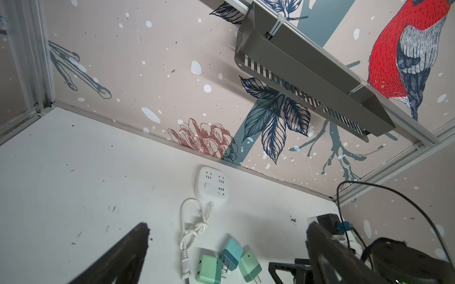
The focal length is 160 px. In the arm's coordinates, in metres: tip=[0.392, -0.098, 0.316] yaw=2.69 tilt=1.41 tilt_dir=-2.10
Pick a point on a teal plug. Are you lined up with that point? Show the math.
Teal plug: pixel (250, 267)
Spot straight below the gripper: below the picture
Gap right in the picture ≈ 0.210 m
Gap up in the picture ≈ 0.081 m
Picture right, in the arm's axes = (cos(yaw), sin(yaw)) = (cos(2.69), sin(2.69)) = (-0.900, 0.436)
Picture up, in the arm's axes = (-sin(yaw), cos(yaw)) = (-0.436, -0.900)
Move = gap right × picture right + gap up × picture up = 0.210 × (-0.900, 0.436) + 0.081 × (-0.436, -0.900) = (-0.224, 0.019) m
Goal = tip + move = (0.392, -0.098) + (-0.224, 0.019) = (0.168, -0.079) m
Length of the move = √((-0.224)² + 0.019²) = 0.225 m
Lined up (within 0.02 m)? 0.225 ≥ 0.02, so no
